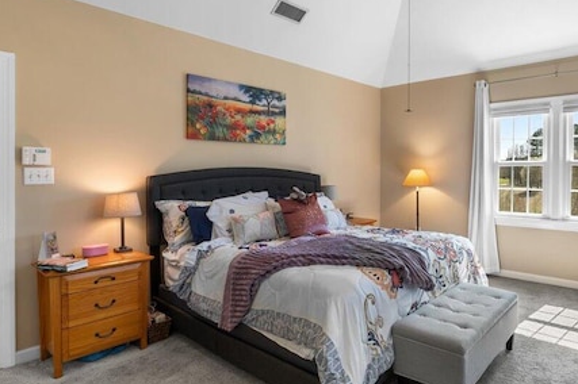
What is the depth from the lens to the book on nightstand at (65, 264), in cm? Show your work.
Opposite edges: (37, 262), (87, 266)
True size across the line of sight ≈ 34.6 cm
Apparent size = √((87 - 37)² + (266 - 262)²) = 50 px
Focal length ≈ 380 px
Depth = focal length · true size / apparent size = 380 · 34.6 / 50 = 263.0 cm
